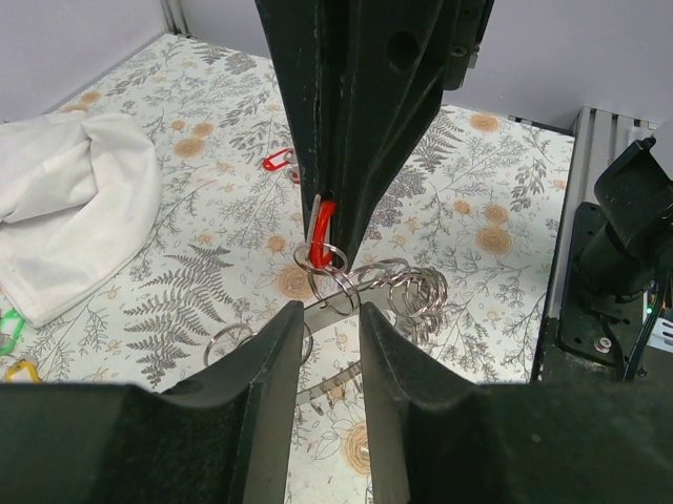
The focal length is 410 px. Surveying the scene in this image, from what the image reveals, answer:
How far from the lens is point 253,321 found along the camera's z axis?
39.2 centimetres

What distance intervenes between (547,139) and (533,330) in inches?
12.08

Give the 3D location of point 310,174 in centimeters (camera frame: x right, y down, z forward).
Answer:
(-0.9, -2.6, 12.8)

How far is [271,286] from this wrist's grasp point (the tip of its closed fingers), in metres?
0.275

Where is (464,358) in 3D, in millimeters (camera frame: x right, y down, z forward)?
(114, 92, 371)

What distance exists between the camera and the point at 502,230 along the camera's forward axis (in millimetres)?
461

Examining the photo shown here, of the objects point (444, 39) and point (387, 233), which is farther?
point (387, 233)

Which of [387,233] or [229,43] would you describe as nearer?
[387,233]

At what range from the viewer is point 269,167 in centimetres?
52.1

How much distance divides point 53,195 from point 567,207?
0.586m

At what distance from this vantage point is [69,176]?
1.461 ft

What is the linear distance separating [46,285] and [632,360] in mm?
548

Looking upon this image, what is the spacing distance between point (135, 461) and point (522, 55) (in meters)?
0.692

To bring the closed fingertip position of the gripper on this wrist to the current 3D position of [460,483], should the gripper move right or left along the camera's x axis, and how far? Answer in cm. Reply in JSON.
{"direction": "right", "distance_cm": 1.6}

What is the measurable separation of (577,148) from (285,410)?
58.8cm

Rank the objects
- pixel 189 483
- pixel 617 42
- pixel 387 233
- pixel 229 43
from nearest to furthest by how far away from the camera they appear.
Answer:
pixel 189 483
pixel 387 233
pixel 617 42
pixel 229 43

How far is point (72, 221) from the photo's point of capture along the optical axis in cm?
43.3

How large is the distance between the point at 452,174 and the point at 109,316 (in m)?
0.418

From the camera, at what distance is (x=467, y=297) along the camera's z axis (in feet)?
1.343

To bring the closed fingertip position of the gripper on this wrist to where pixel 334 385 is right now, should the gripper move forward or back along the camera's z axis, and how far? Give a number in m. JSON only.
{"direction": "forward", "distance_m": 0.207}

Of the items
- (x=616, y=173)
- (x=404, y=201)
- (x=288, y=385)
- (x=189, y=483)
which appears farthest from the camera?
(x=404, y=201)

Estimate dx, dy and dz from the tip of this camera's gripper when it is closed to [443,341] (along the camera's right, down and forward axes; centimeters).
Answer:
(10.1, 6.0, 23.2)

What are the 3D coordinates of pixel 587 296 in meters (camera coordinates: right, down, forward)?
(0.242, 0.038, 0.395)

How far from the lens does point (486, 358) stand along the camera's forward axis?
0.371 meters

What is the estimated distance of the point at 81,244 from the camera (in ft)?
1.390

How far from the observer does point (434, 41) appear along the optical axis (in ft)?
0.403
